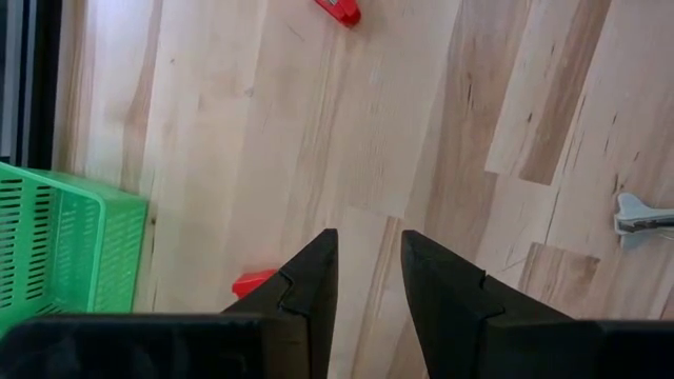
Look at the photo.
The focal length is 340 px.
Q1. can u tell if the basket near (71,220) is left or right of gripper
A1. left

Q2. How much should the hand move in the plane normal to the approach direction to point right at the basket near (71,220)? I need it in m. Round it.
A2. left: 0.26 m; down: 0.07 m

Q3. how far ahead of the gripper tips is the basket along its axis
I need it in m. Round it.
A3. 0.19 m

